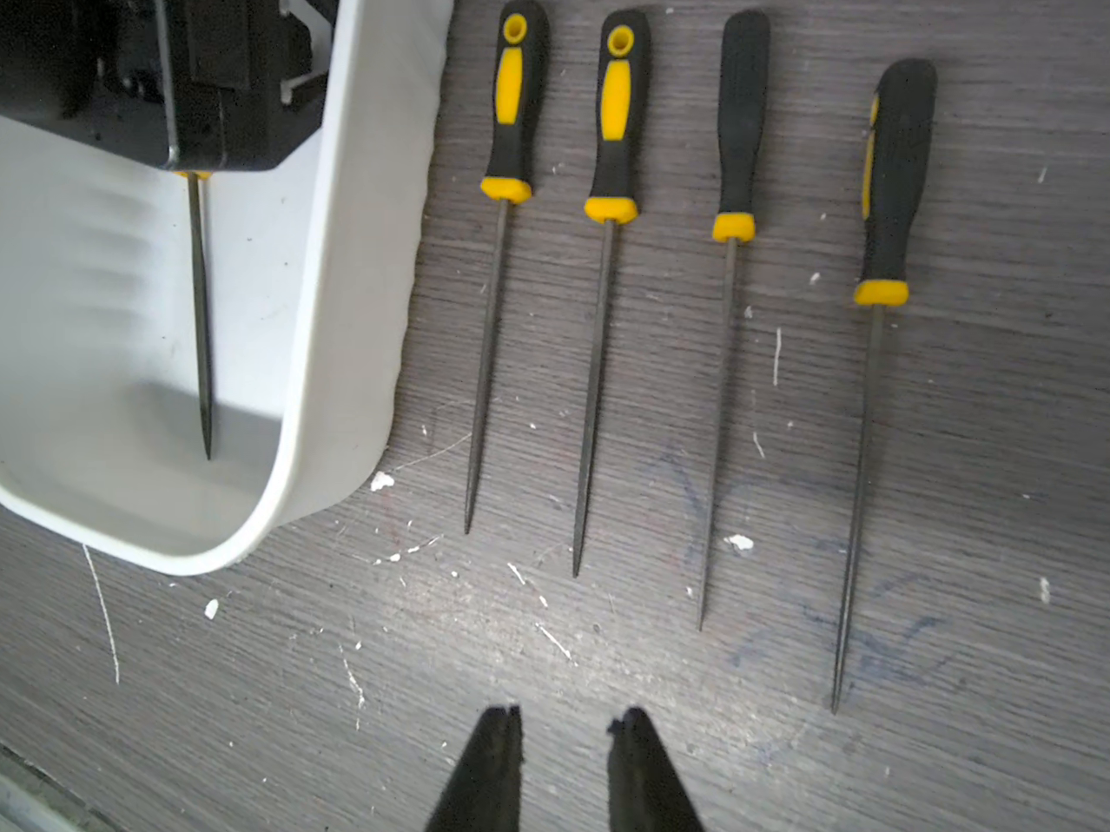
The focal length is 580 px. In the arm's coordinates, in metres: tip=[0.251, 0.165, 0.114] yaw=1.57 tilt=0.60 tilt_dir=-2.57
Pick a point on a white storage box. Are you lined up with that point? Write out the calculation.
White storage box: pixel (75, 406)
Where the gripper would land, going straight down: (687, 578)
Error right in the image: about -0.243 m
Error up in the image: about 0.053 m
Image right, in the arm's axes = (cos(yaw), sin(yaw)) = (cos(1.57), sin(1.57)) = (0.001, 1.000)
Image up, in the arm's axes = (-sin(yaw), cos(yaw)) = (-1.000, 0.001)
Move = error right * image right + error up * image up = -0.243 * (0.001, 1.000) + 0.053 * (-1.000, 0.001) = (-0.053, -0.243) m
Target = tip + move = (0.251, 0.165) + (-0.053, -0.243) = (0.198, -0.078) m
Distance to move = sqrt((-0.053)^2 + (-0.243)^2) = 0.249 m
Lined up (within 0.02 m)? 0.249 >= 0.02, so no
